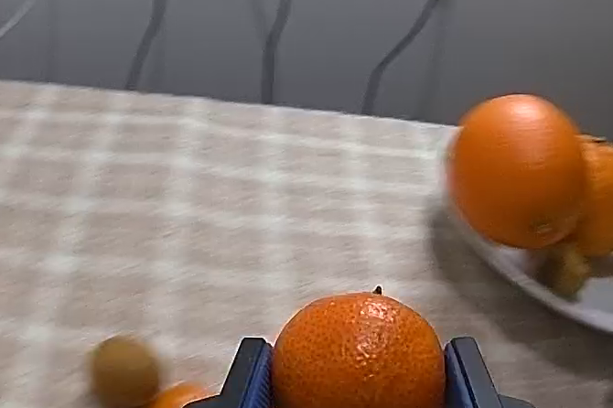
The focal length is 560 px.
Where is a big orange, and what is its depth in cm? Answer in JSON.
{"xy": [514, 165], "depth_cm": 22.2}
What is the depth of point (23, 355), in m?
0.178
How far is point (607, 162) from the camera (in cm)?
27.5
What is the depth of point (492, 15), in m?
0.539
